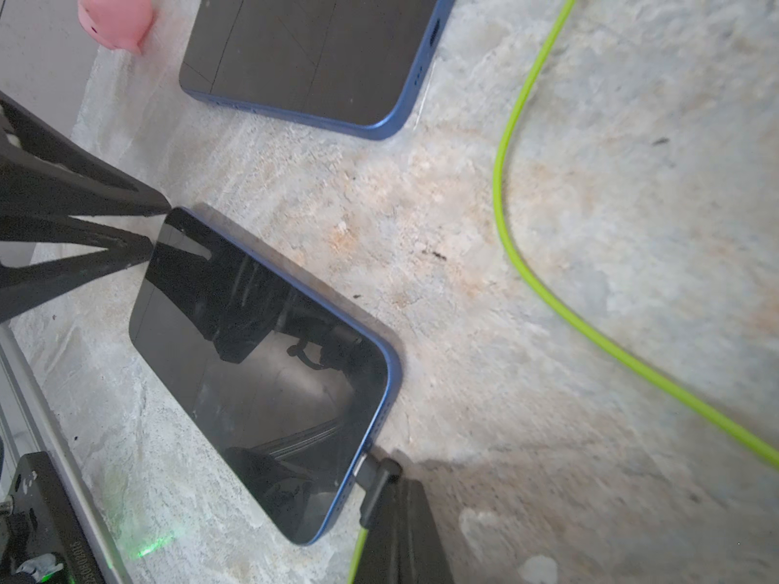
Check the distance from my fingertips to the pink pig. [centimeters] about 31.5cm
